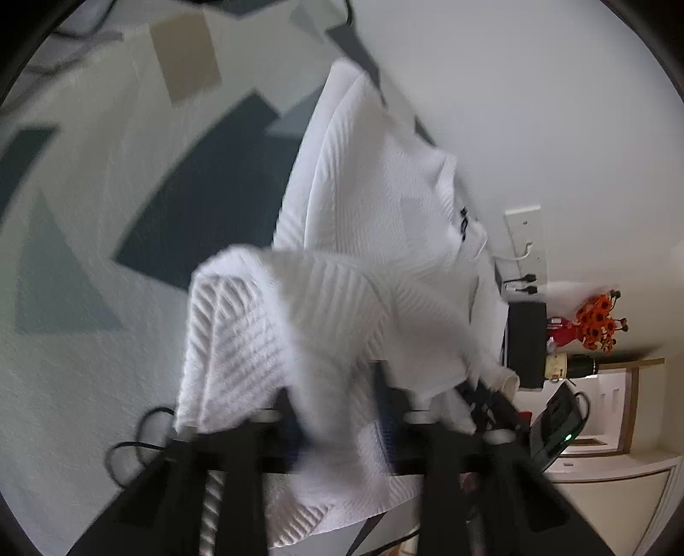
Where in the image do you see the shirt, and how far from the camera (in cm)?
(367, 239), 19.5 cm

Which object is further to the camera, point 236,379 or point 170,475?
point 236,379

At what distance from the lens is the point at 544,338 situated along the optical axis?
613 millimetres

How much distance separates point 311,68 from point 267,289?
20.3cm

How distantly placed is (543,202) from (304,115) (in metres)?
0.47

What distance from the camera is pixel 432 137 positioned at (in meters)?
0.36

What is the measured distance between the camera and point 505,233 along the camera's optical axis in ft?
1.62

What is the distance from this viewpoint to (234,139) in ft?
0.40

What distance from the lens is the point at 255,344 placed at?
10.8 cm

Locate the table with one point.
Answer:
(86, 223)

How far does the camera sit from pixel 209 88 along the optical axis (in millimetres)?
104

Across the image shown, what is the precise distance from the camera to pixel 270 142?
0.14 m

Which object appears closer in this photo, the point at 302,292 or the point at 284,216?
the point at 302,292

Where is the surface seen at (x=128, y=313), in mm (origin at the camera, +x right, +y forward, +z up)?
(-88, 83, -8)

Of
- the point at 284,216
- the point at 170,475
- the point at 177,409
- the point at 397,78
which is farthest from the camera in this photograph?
the point at 397,78

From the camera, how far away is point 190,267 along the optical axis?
0.11 meters

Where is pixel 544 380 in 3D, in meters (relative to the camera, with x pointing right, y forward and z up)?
(0.622, 0.589, -0.265)

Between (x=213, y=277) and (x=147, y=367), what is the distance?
51 mm

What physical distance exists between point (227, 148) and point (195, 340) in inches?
3.98
